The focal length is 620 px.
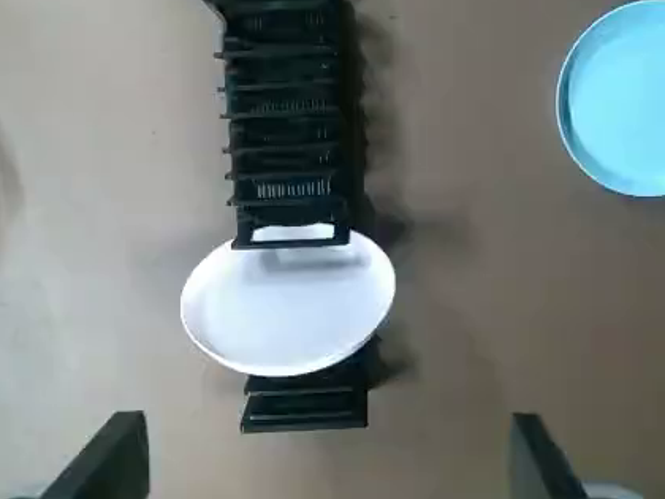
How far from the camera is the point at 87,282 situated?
0.651 m

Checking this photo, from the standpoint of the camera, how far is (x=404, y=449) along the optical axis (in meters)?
0.664

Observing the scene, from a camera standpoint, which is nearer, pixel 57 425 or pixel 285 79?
pixel 285 79

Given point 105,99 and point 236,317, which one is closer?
point 236,317

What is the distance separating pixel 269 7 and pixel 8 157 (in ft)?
1.022

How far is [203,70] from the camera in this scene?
1.953 feet

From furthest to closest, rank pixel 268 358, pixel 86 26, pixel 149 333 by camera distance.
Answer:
pixel 149 333, pixel 86 26, pixel 268 358

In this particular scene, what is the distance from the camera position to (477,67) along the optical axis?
575 millimetres

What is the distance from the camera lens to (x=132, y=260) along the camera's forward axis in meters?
0.642

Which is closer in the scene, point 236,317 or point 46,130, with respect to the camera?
point 236,317

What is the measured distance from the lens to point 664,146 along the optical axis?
0.574m

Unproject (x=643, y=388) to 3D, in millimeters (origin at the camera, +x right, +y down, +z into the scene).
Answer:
(325, 145, 631)

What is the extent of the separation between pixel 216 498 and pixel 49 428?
0.194 metres

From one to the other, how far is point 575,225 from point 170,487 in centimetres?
51.2

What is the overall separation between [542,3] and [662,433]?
460 mm

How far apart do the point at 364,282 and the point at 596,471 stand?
0.339m

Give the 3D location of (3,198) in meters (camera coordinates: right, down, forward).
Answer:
(-0.334, -0.053, 0.638)

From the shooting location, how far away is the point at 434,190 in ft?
1.978

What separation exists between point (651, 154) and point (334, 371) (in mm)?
374

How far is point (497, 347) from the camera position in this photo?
0.633 m

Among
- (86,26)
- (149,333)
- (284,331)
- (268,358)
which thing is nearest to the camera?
(268,358)

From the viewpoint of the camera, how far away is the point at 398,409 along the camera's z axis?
0.655 meters

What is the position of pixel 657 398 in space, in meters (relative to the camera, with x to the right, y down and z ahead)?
(0.340, 0.156, 0.633)
